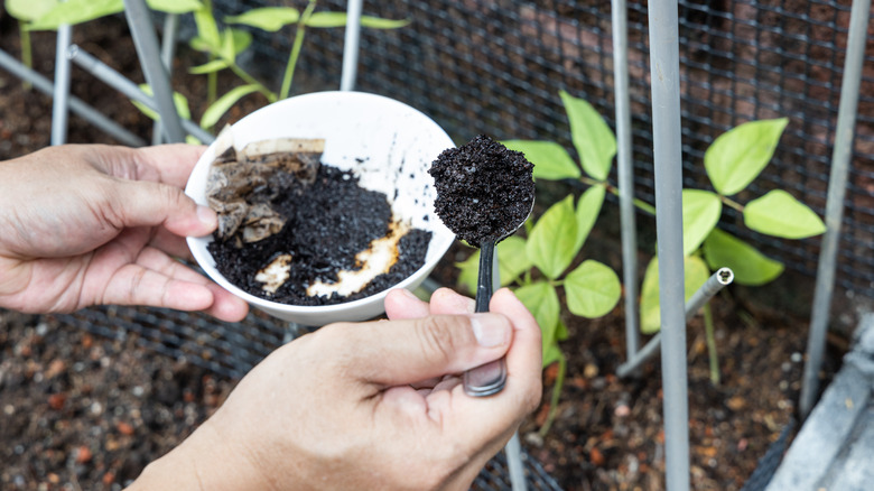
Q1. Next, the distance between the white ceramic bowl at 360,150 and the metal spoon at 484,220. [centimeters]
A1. ~14.2 centimetres.

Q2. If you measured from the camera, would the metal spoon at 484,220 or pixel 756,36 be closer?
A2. The metal spoon at 484,220.

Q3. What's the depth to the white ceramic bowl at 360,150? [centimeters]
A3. ~62.4 centimetres.

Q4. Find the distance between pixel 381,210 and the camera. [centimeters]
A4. ~62.0 centimetres.

